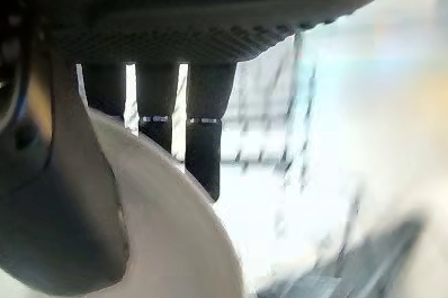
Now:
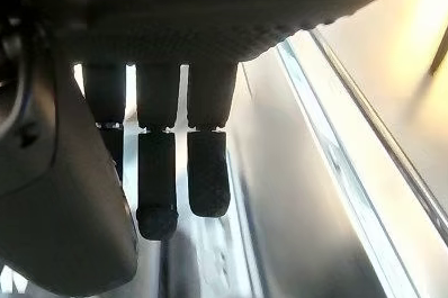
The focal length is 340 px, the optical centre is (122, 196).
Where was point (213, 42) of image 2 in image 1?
on the gripper
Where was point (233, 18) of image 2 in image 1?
on the gripper
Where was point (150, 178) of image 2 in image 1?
moved
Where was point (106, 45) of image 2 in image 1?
on the gripper
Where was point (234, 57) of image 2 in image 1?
on the gripper
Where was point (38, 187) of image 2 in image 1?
on the gripper
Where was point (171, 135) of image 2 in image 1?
moved
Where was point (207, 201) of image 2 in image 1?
moved
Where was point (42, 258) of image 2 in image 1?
on the gripper
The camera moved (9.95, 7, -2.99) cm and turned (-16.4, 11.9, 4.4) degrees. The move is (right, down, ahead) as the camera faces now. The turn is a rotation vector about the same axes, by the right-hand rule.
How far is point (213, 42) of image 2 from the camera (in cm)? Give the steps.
Same point in image 1: it moves with the camera, so can't triangulate
Estimated depth ~ 6.6 cm
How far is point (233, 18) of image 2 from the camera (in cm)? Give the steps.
Same point in image 1: it moves with the camera, so can't triangulate
Estimated depth ~ 5.7 cm
